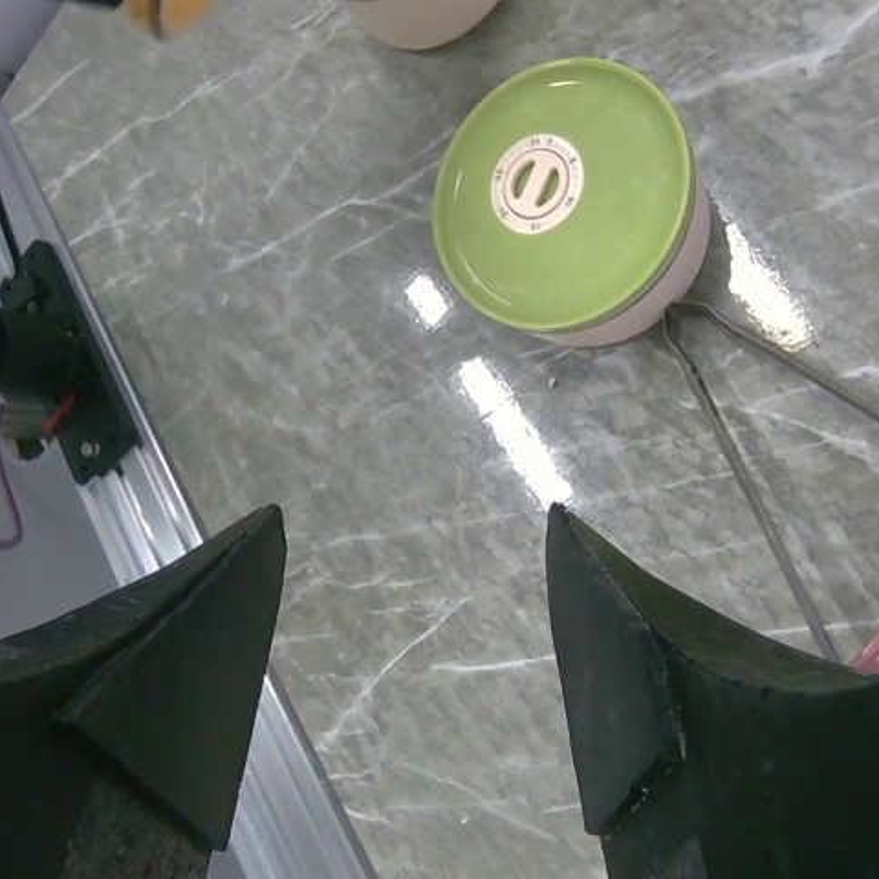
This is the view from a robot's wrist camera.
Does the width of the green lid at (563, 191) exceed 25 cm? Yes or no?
no
